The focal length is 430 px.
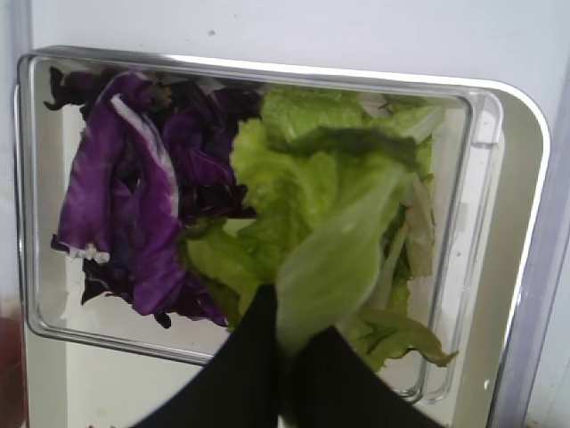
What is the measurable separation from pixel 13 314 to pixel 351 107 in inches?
8.99

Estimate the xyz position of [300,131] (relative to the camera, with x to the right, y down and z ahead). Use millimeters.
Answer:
(6, -30, 191)

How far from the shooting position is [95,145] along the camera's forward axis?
0.207 meters

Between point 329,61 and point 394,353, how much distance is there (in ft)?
0.451

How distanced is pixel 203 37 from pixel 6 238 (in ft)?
0.544

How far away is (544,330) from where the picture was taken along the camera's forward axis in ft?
0.745

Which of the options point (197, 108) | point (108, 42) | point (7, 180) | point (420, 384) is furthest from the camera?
point (7, 180)

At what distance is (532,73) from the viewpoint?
8.02 inches

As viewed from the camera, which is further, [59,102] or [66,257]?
[66,257]

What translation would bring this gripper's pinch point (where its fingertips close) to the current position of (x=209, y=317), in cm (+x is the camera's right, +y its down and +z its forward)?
(-4.0, 2.8, 10.7)

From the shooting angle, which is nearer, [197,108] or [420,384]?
[420,384]

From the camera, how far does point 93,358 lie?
0.886 feet

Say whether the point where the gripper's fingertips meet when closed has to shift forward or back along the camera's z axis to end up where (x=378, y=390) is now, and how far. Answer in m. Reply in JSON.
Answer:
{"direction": "back", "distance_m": 0.048}

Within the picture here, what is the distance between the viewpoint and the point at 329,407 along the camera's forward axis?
66 mm

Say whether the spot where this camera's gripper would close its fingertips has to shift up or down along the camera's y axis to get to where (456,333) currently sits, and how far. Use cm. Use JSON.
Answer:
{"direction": "down", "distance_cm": 2.3}

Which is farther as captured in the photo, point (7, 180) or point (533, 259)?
point (7, 180)

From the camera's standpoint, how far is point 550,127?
207 millimetres

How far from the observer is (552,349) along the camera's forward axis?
0.228 metres

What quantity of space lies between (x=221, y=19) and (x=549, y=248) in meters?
0.200

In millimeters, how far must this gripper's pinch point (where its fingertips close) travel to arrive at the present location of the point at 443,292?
87

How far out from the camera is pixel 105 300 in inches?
10.28

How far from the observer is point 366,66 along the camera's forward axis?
21.4 cm

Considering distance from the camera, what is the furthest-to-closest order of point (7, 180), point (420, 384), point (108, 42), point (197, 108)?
1. point (7, 180)
2. point (108, 42)
3. point (197, 108)
4. point (420, 384)

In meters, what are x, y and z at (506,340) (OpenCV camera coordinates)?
(0.109, 0.069, 0.217)

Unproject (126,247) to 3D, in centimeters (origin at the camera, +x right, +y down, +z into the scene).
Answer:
(-8.2, 2.4, 22.3)

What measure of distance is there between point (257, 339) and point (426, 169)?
139 millimetres
